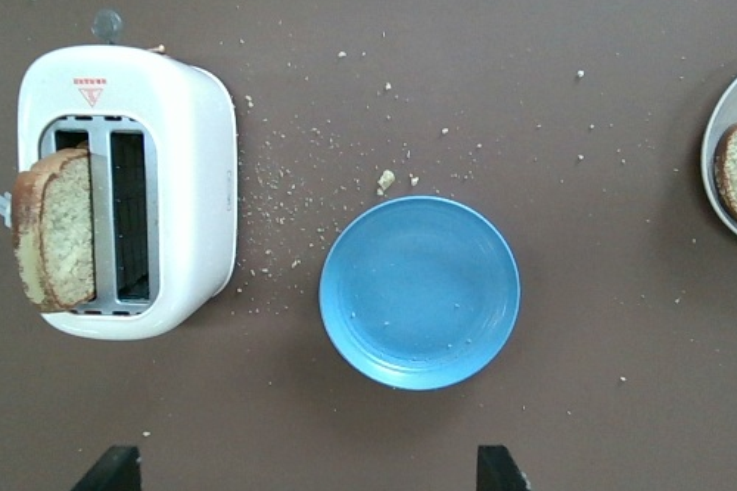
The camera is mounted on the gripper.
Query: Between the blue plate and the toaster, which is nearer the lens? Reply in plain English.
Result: Between the toaster and the blue plate, the lens is nearest to the toaster.
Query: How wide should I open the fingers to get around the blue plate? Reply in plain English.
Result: Measured across, the blue plate comes to 7.8 inches.
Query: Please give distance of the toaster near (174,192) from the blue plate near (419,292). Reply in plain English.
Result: The Euclidean distance from the toaster to the blue plate measures 10.8 inches.
